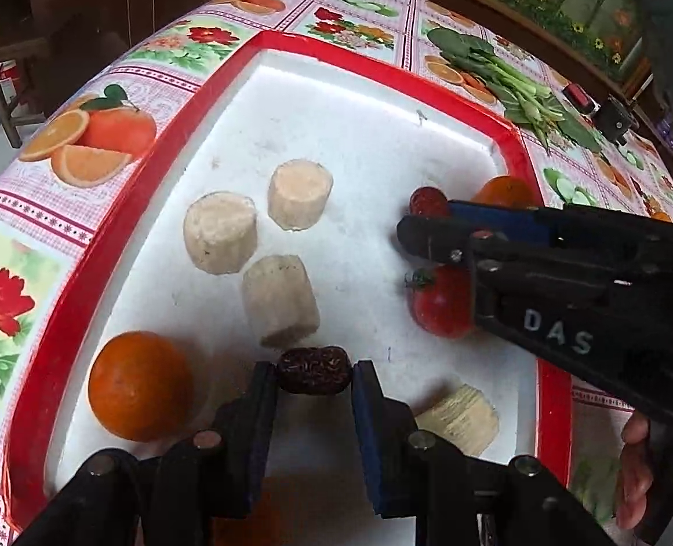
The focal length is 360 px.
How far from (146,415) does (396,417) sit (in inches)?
2.81

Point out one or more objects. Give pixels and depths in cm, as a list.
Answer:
- orange (141, 386): 8.6 cm
- pale cut cylinder (279, 300): 11.8 cm
- tomato (439, 300): 13.8 cm

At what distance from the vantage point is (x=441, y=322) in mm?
139

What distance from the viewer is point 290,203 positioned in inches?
5.78

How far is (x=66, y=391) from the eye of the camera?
0.309 feet

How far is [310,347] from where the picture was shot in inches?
4.89

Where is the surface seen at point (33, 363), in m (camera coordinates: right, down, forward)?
(-0.093, 0.028, 0.078)

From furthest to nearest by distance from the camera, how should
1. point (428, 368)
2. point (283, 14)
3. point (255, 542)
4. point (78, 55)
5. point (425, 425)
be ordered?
point (78, 55)
point (283, 14)
point (428, 368)
point (425, 425)
point (255, 542)

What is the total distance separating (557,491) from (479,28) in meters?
0.608

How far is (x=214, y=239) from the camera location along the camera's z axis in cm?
12.5

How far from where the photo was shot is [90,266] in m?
0.102

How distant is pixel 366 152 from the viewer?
0.668 ft

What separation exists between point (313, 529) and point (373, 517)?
23 mm

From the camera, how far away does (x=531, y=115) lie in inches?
11.09

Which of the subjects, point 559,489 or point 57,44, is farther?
point 57,44

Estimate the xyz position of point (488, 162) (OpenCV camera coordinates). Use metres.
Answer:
(0.115, -0.082, 0.242)

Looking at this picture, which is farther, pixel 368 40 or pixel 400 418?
pixel 368 40

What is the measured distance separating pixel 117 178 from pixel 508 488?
0.629 feet
